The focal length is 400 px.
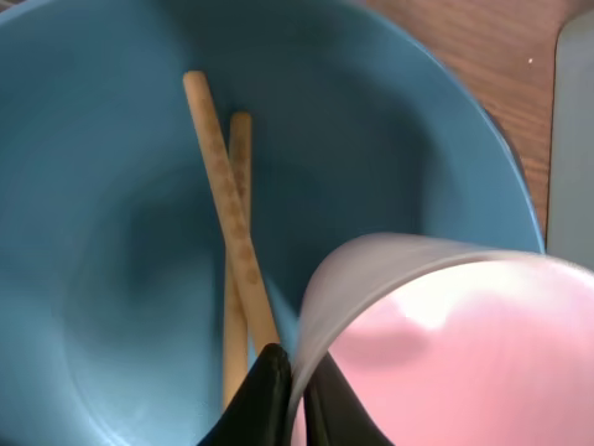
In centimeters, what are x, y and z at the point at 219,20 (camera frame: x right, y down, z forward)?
(-2.3, -6.0, 11.9)

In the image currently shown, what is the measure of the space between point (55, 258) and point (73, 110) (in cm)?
4.6

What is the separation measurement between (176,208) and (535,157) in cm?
19.1

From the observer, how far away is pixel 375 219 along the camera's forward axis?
167 millimetres

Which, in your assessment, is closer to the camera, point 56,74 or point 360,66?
point 56,74

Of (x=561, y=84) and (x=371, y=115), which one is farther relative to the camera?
(x=561, y=84)

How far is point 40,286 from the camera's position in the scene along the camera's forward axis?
0.398 ft

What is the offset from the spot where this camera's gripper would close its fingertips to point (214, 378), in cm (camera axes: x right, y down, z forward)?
(-2.7, 2.2, 4.9)

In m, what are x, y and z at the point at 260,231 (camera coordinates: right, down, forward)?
(-0.014, 0.003, 0.155)

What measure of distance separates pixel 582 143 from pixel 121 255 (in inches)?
9.02

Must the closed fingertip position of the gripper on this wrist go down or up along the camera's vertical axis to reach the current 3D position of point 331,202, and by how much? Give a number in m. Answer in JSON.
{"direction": "up", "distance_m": 0.042}

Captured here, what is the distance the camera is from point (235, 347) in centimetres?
13.8

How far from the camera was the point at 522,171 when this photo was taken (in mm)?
215

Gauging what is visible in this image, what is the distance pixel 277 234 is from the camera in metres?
0.158

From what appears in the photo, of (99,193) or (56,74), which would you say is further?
(99,193)

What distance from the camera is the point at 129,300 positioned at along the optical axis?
0.441 feet

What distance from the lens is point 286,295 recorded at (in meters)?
0.158

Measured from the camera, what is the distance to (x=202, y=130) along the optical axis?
0.415 feet

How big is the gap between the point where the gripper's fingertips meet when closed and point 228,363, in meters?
0.051

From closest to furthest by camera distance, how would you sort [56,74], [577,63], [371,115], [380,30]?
[56,74], [380,30], [371,115], [577,63]

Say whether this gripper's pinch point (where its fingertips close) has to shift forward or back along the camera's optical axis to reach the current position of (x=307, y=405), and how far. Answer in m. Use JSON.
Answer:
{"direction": "back", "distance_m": 0.024}

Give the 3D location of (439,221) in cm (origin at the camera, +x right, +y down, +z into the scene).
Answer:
(5.7, -0.1, 16.2)

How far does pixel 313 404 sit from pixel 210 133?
0.288ft

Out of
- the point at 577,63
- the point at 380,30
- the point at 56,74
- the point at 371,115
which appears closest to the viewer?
the point at 56,74

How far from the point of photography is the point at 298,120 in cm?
15.2

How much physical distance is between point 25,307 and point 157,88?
0.078m

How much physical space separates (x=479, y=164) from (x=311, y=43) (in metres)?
0.074
